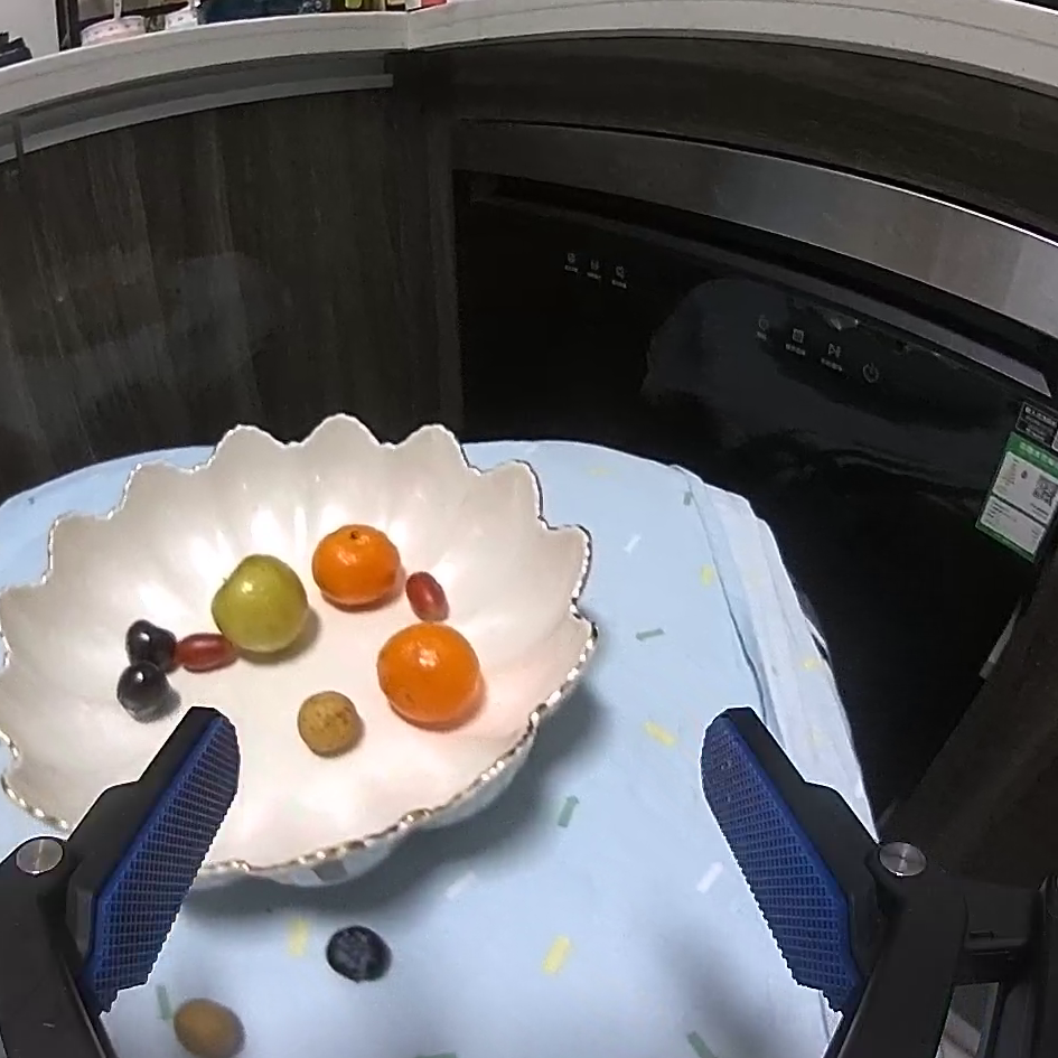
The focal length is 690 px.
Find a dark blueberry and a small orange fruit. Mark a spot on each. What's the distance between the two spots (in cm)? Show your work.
Dark blueberry: at (357, 954), depth: about 20.7 cm
Small orange fruit: at (432, 681), depth: about 28.1 cm
Gap across the image: about 9.0 cm
Depth gap = 28.1 - 20.7 = 7.4 cm
Total distance = sqrt(gap across the image^2 + depth gap^2) = sqrt(9.0^2 + 7.4^2) = 11.7 cm
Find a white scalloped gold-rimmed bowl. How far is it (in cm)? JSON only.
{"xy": [307, 823], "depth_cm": 25.7}
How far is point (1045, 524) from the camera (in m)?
0.284
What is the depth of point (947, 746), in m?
0.384
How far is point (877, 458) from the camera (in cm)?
37.8
